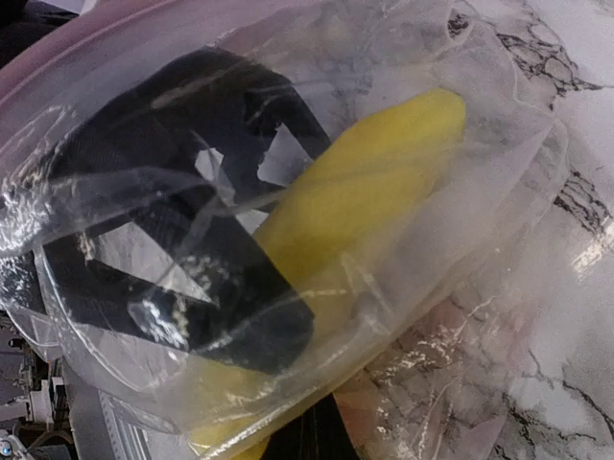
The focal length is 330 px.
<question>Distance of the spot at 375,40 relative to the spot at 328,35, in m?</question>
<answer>Measured point to point, the spot at 328,35 and the spot at 375,40 are 0.037 m apart.</answer>
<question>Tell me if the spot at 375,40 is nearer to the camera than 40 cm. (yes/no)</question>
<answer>Yes</answer>
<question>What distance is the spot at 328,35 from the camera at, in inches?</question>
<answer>The spot at 328,35 lies at roughly 6.8 in from the camera.</answer>
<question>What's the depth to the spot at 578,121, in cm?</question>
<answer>The estimated depth of the spot at 578,121 from the camera is 8.3 cm.</answer>
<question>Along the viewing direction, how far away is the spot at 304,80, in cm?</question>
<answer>Measured from the camera, the spot at 304,80 is 18.0 cm away.</answer>
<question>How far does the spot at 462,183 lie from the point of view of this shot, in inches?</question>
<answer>Relative to the camera, the spot at 462,183 sits at a depth of 4.4 in.</answer>
